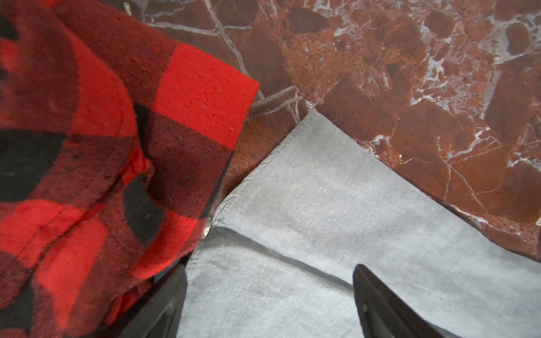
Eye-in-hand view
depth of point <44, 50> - 4.9 centimeters
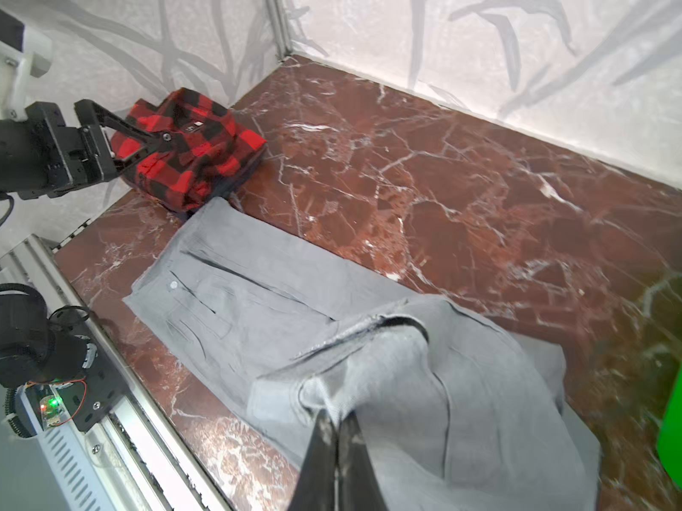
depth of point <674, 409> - 30.7 centimeters
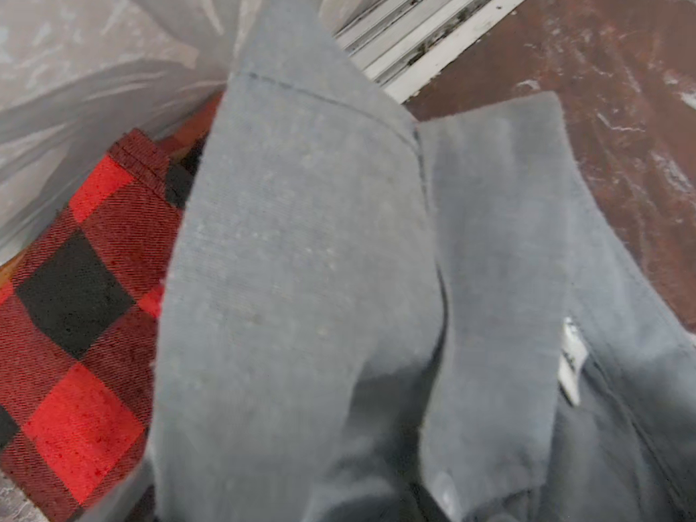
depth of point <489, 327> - 12.6 centimeters
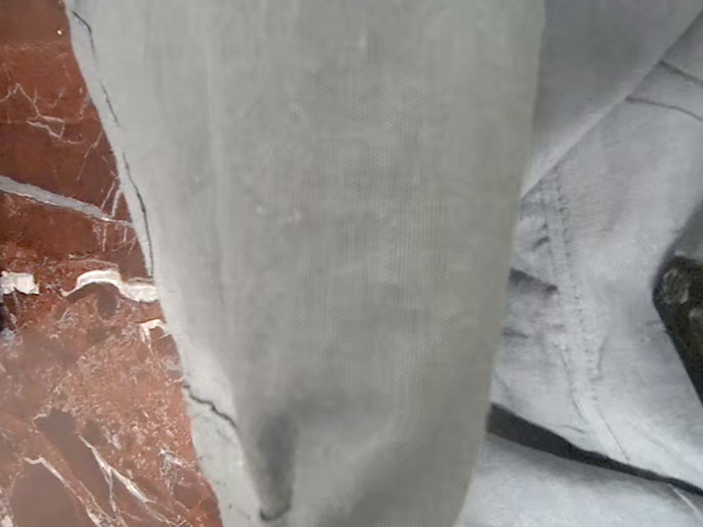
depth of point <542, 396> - 18.9 centimeters
